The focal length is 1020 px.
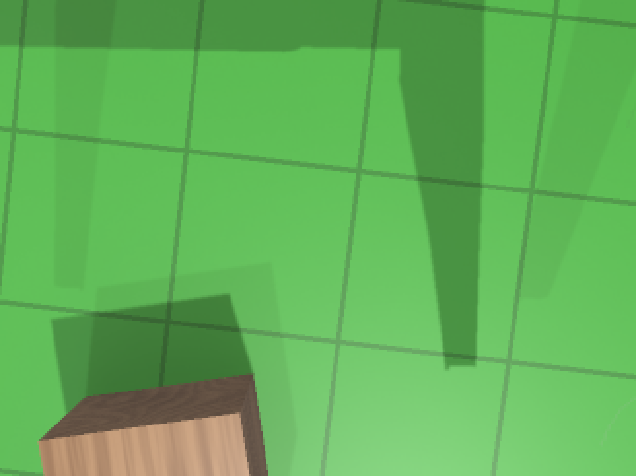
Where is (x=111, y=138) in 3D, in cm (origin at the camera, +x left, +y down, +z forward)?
(4.2, -2.0, 20.6)

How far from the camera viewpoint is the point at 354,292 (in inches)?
8.18

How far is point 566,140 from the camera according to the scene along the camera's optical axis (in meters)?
0.21

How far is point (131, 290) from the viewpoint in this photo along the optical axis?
0.682 feet

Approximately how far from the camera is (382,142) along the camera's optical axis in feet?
0.68

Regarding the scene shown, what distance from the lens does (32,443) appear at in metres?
0.21

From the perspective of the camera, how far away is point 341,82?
0.20 m

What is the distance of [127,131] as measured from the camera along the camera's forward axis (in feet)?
0.68

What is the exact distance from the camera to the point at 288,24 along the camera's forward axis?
205 millimetres

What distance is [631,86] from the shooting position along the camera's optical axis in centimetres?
20.5
